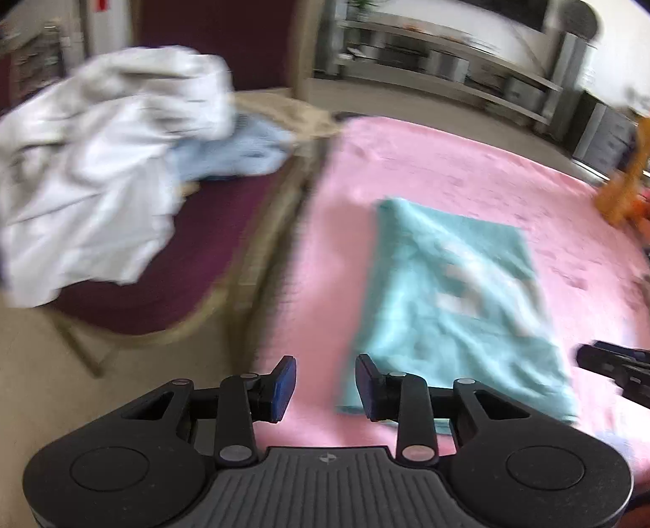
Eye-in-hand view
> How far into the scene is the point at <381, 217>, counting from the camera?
34.2 cm
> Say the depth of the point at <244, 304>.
27.0 cm
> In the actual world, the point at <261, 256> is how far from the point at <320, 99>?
171.1 cm
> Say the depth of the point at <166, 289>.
21.0 cm
